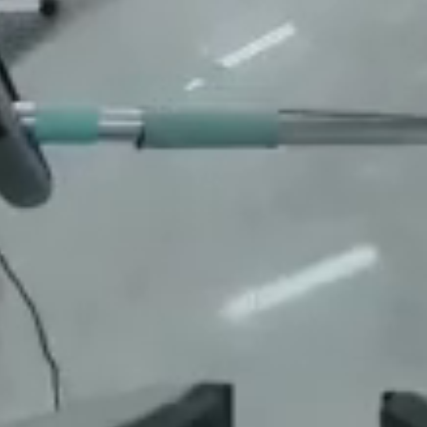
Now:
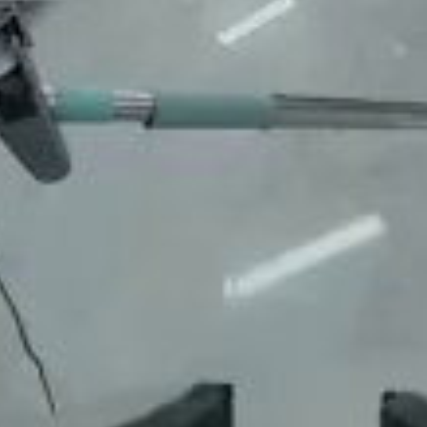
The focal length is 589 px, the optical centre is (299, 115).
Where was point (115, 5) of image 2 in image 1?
[116, 25]
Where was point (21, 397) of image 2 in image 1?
[28, 397]
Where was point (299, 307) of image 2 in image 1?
[319, 322]
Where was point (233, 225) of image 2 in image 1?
[251, 239]
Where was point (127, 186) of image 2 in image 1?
[141, 197]
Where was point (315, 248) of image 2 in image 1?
[335, 264]
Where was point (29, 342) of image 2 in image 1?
[35, 351]
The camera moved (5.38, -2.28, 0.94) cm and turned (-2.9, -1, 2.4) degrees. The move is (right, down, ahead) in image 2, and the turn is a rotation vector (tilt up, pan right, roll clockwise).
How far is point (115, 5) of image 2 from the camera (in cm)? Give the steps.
Match in image 1: (116, 25)
Lens distortion: too large to triangulate
Depth by eye: about 152.2 cm
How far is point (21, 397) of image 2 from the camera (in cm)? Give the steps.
Match in image 1: (28, 397)
Lens distortion: too large to triangulate
Depth by eye: about 92.5 cm
